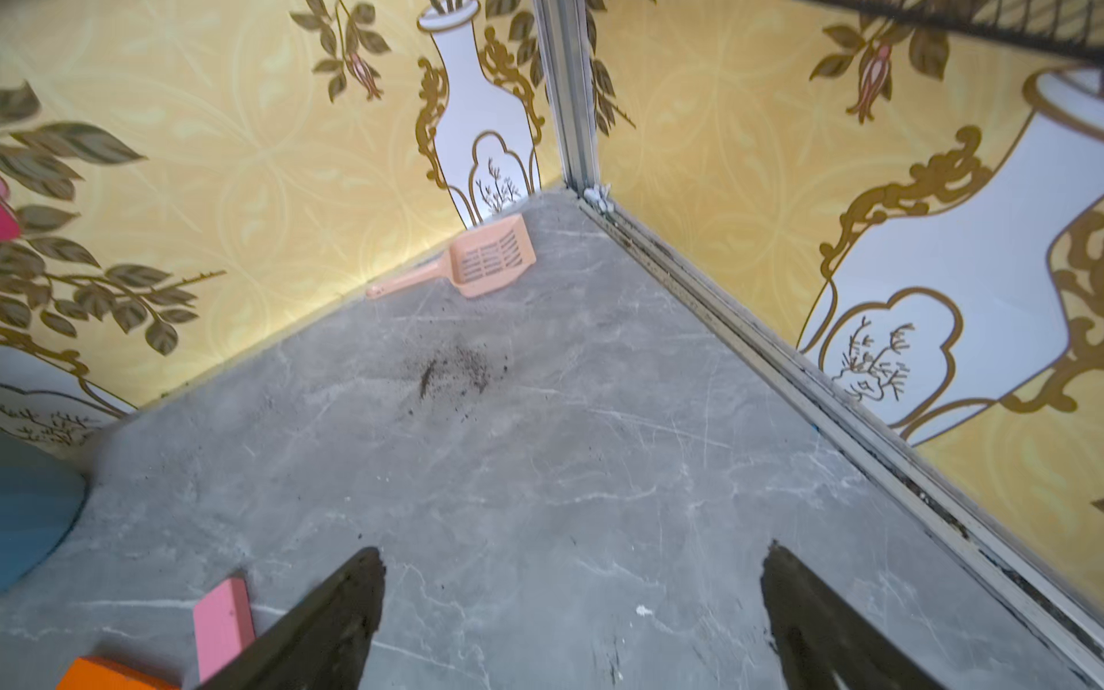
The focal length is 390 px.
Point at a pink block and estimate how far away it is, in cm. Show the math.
Location: (220, 614)
Edges: (195, 632), (252, 625)
Span in the image = √((252 - 195)² + (632 - 625)²) = 57 px
True span ≈ 4.1 cm
Distance from the camera = focal length × true span / span in the image = 390 × 4.1 / 57 = 28.1 cm
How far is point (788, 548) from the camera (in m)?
0.267
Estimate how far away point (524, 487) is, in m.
0.318
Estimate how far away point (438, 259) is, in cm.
49.2
